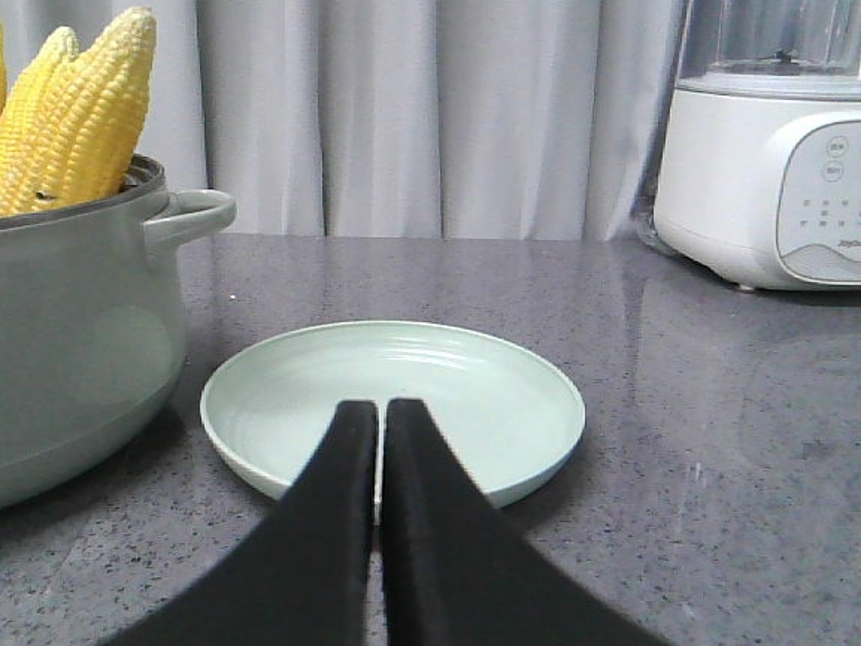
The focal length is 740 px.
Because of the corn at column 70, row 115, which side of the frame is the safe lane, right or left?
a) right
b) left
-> a) right
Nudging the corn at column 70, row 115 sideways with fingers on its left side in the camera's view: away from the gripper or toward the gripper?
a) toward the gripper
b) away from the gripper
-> a) toward the gripper
